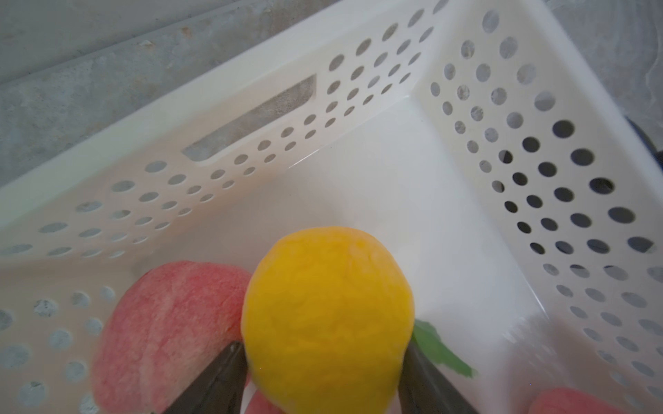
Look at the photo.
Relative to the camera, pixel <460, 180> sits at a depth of sixteen centimetres.
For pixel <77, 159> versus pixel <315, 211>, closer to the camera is pixel <77, 159>.
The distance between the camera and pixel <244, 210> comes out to fifteen centimetres.
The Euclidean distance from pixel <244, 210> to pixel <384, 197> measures nine centimetres.
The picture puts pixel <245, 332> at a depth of eight centimetres.
